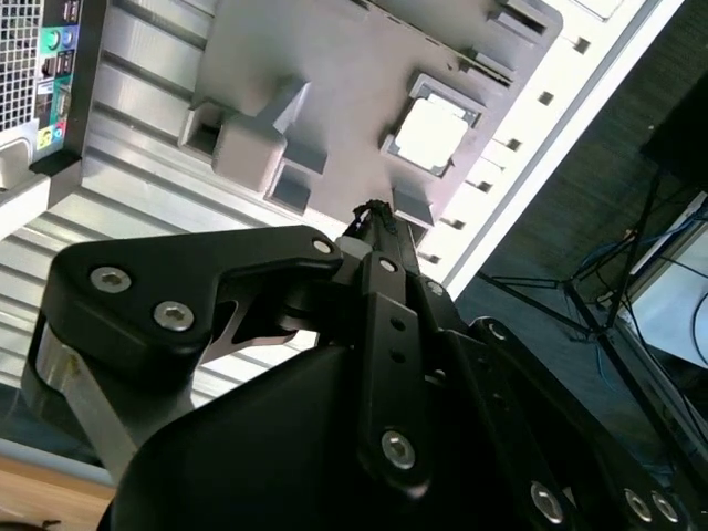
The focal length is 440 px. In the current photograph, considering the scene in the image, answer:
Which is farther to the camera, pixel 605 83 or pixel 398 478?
pixel 605 83

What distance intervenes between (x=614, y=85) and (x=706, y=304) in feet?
4.275

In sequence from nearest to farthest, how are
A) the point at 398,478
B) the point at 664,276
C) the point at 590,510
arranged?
the point at 398,478 → the point at 590,510 → the point at 664,276

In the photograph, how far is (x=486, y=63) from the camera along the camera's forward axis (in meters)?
0.286

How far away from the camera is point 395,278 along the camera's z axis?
0.116 m

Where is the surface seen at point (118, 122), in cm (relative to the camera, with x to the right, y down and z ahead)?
(-18.6, -11.1, 34.5)

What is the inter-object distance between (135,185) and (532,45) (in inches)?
12.97

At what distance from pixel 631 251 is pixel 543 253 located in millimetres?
267

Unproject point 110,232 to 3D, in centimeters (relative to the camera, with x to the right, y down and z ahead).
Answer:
(-22.3, -2.7, 40.0)

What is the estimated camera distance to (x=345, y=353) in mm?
88

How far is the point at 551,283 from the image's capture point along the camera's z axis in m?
1.310

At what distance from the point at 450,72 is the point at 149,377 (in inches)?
11.97

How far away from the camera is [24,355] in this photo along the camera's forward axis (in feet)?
1.579

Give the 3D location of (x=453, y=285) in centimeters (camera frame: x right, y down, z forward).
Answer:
(9.5, 2.3, 41.5)

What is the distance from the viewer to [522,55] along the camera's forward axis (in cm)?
30.3

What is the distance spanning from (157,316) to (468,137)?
0.307 meters

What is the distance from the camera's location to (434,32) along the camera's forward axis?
0.299 meters

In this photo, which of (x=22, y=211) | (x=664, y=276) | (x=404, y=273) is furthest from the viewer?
(x=664, y=276)

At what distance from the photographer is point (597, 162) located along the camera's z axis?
1.202m

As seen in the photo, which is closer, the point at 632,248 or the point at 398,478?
the point at 398,478

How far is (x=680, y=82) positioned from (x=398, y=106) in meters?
1.143

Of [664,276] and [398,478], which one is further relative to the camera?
[664,276]

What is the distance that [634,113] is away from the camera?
1.127 m
